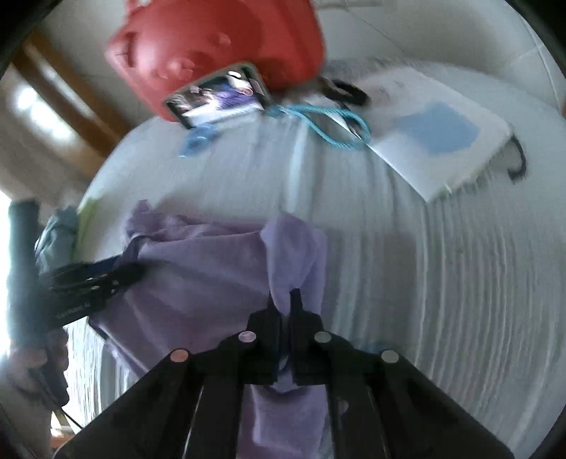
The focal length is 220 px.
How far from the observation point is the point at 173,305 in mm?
149

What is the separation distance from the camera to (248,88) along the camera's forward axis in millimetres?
223

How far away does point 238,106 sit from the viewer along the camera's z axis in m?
0.250

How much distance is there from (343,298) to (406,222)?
0.068m

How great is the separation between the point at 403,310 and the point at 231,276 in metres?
0.115

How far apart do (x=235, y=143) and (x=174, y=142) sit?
0.145m

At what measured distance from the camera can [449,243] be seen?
115 mm

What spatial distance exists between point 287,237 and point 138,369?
0.171 metres

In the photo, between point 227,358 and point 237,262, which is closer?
point 227,358

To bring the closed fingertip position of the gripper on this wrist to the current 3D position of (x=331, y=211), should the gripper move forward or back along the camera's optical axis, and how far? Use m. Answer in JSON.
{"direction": "forward", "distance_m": 0.027}

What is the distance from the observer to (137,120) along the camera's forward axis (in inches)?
25.34

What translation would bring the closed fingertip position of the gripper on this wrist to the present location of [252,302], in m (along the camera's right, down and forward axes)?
(-0.020, 0.007, 0.008)

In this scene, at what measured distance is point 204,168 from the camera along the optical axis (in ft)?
0.760

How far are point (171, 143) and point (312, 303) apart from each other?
1.088 ft

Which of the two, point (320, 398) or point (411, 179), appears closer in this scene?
point (320, 398)

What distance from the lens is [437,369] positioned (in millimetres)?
87

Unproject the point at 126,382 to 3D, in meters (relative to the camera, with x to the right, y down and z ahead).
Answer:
(-0.157, 0.149, 0.139)

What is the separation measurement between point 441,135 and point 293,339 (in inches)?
7.82

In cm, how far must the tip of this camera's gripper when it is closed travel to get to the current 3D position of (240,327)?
3.8

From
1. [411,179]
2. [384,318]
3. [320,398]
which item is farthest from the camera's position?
[411,179]

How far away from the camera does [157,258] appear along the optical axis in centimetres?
16.8

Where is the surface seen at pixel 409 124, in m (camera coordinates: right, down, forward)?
(0.118, -0.103, 0.155)

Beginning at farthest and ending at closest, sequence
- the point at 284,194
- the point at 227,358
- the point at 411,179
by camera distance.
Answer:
the point at 284,194
the point at 411,179
the point at 227,358

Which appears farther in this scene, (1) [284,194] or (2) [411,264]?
(1) [284,194]

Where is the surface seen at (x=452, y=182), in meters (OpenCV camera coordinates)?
(0.131, -0.041, 0.124)

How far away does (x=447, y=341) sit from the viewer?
0.092 m

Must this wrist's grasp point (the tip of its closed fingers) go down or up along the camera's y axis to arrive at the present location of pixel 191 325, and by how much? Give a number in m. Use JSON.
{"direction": "down", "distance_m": 0.029}
